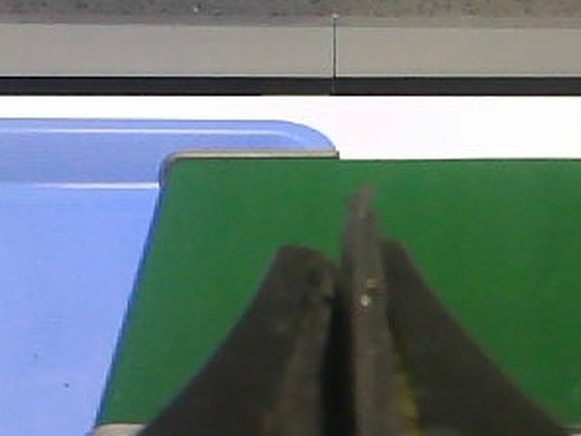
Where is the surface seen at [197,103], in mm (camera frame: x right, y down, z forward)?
(-58, -71, 596)

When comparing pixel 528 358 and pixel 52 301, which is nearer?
pixel 528 358

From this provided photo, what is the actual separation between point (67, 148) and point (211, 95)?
0.13 metres

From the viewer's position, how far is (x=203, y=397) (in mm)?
81

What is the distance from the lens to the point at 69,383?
1.366 ft

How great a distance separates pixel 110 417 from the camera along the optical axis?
1.049ft

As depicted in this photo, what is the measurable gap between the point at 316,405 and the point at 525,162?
355 millimetres

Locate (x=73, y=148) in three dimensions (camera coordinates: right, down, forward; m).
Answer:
(-0.114, -0.037, 0.516)

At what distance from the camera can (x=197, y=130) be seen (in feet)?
1.69

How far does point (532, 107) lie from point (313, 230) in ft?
0.82

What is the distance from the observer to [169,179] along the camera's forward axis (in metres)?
0.42

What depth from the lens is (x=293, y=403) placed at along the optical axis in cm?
7.9

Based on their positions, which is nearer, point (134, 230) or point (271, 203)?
point (271, 203)

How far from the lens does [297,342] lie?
8.9cm

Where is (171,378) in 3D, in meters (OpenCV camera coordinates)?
(-0.039, 0.052, 0.332)

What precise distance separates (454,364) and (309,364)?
0.01 metres

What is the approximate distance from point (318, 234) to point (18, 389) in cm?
13.9

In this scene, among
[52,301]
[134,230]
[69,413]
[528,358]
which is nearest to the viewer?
[528,358]

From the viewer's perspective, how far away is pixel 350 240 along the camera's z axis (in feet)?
0.38

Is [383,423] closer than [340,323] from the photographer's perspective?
Yes

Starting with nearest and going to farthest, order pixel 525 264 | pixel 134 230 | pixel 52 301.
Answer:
pixel 525 264 < pixel 52 301 < pixel 134 230

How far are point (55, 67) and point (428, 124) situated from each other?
0.23 metres

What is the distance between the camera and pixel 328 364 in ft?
0.33
